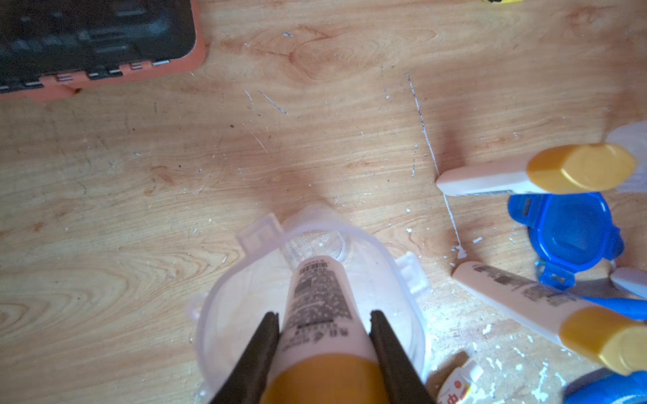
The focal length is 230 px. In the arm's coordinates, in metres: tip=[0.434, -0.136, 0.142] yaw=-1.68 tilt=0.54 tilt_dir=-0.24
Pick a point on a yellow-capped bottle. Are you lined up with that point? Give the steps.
Yellow-capped bottle: at (317, 301)
Where the gripper would land: (327, 323)
Gap right in the image ≈ -0.004 m
Gap up in the image ≈ 0.012 m
Image right, in the arm's axes = (cos(yaw), sin(yaw)) = (cos(-1.68), sin(-1.68)) = (-0.109, -0.994)
Image up, in the arm's axes = (-sin(yaw), cos(yaw)) = (0.994, -0.109)
Move = gap right · image right + gap up · image up = -0.004 · (-0.109, -0.994) + 0.012 · (0.994, -0.109) = (0.012, 0.003) m
Goal = tip + move = (0.434, -0.136) + (0.012, 0.003) = (0.446, -0.133) m
Length of the move = √(0.012² + 0.003²) = 0.012 m
Lined up (within 0.02 m)? 0.012 < 0.02, so yes
